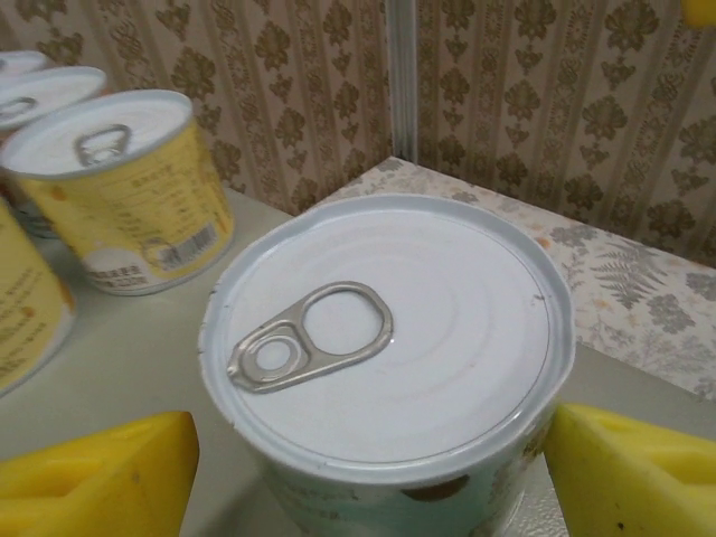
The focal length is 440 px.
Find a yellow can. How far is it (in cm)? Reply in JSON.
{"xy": [115, 167], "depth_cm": 15.5}
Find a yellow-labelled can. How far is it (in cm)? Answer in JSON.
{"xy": [34, 95], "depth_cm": 22.0}
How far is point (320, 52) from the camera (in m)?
0.747
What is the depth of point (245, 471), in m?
0.129
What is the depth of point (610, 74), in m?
0.645
